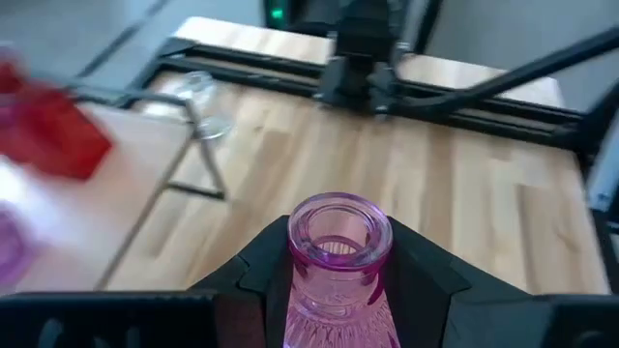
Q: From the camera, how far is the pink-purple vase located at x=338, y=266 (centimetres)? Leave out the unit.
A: 8.4
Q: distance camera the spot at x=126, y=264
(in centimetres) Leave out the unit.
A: 38.6
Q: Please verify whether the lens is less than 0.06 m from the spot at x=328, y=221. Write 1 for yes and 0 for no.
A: 0
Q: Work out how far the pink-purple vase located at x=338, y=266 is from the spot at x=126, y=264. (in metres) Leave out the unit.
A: 0.393
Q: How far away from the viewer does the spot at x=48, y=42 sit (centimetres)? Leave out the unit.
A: 208.8
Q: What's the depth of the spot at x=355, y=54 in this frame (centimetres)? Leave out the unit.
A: 46.2
